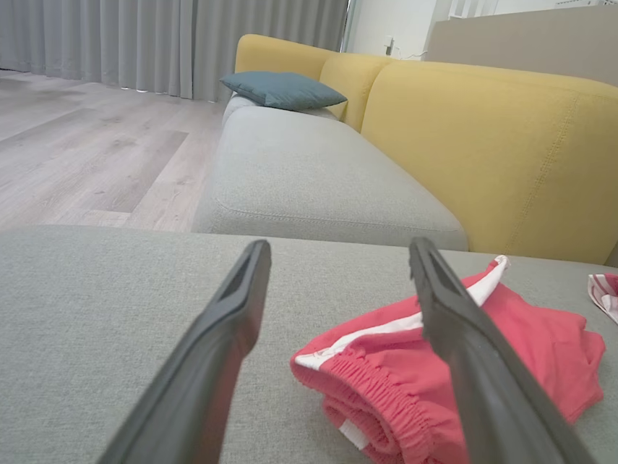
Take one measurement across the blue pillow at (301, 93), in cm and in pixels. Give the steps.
Actual size ~ 66.0 cm
Edges: (221, 79), (347, 101)
Apparent size = sqrt((347 - 221)**2 + (101 - 79)**2) = 128 px
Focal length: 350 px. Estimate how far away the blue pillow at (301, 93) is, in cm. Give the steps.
Depth = focal length * actual size / apparent size = 350 * 66.0 / 128 = 180.5 cm
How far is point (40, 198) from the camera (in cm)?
116.6
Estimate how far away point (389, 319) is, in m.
0.281
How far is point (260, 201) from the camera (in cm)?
65.4
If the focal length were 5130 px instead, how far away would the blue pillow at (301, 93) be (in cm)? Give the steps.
Depth = focal length * actual size / apparent size = 5130 * 66.0 / 128 = 2645.2 cm
